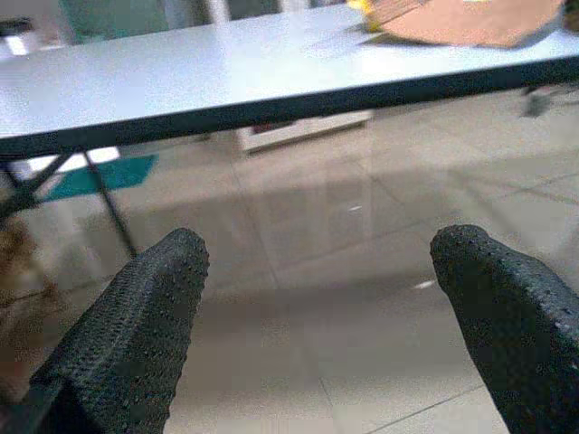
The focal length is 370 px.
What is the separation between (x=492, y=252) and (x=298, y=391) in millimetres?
821

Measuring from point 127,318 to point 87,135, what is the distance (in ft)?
1.071

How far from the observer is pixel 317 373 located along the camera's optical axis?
2.723ft

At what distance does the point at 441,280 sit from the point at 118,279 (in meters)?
0.079

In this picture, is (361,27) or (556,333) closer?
(556,333)

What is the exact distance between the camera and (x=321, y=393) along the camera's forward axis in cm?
79.6

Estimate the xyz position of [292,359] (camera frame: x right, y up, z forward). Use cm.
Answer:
(0.3, -34.0, 86.2)

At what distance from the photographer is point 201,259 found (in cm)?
9.8

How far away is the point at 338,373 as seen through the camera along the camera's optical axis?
32.48 inches

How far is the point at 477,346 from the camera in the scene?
0.263 ft

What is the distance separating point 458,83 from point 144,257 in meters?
0.327

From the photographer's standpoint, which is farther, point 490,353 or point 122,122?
point 122,122

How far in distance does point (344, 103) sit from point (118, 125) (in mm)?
202

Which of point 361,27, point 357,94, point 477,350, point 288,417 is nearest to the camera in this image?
point 477,350

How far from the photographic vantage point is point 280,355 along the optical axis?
0.874 meters

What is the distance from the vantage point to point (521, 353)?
0.065 m

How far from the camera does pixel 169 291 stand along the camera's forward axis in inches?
3.05

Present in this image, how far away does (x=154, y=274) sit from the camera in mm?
73

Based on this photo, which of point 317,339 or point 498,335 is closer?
point 498,335

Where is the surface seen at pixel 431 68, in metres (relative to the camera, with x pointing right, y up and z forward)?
(0.127, 0.133, 0.332)

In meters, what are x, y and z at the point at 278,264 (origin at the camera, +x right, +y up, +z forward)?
(-0.040, -0.151, 1.124)

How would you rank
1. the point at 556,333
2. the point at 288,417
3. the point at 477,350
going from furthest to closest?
1. the point at 288,417
2. the point at 477,350
3. the point at 556,333

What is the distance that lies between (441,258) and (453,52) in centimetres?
34.5
